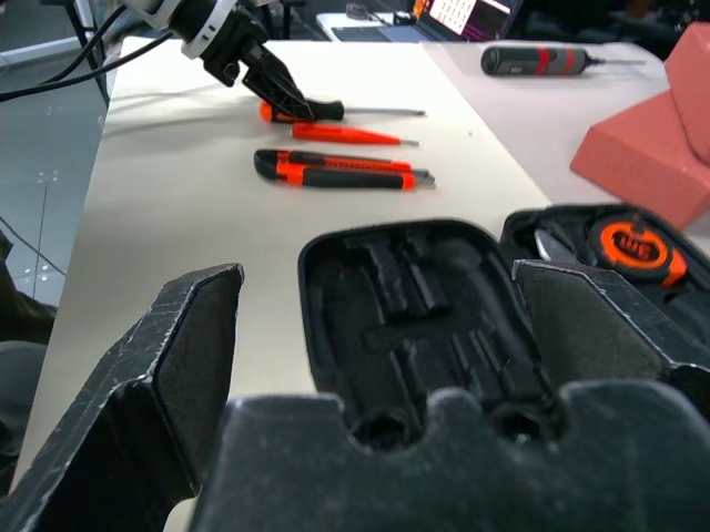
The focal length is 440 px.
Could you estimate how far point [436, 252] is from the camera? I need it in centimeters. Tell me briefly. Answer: The depth is 29.8 cm.
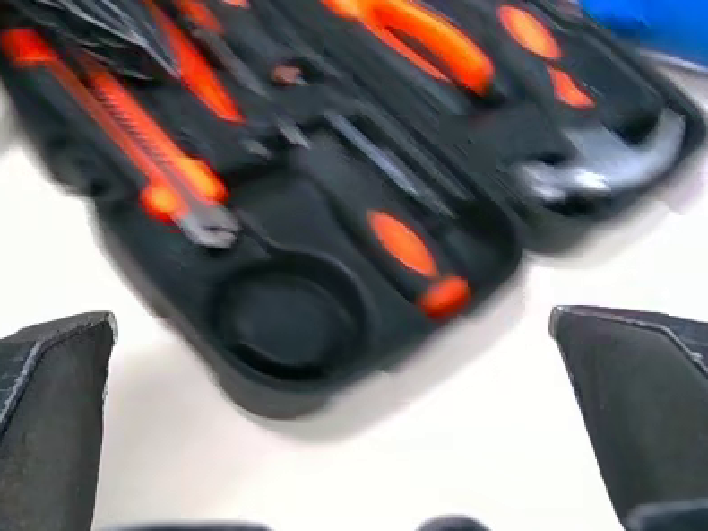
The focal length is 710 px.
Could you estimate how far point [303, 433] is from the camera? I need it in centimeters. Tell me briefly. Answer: The depth is 23.2 cm.
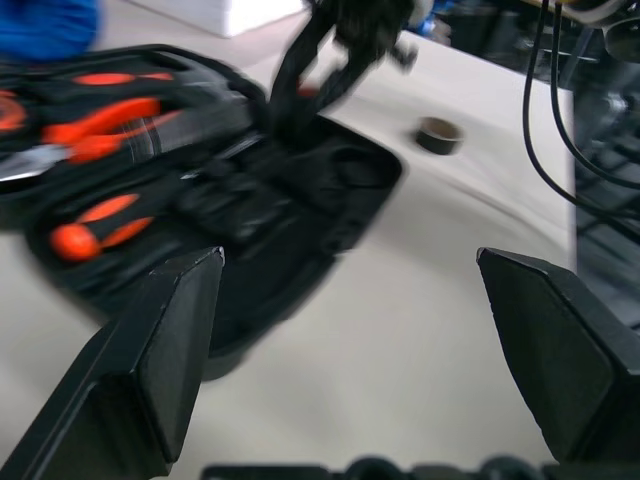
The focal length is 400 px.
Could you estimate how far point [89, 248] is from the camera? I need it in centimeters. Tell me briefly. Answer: The depth is 19.1 cm.
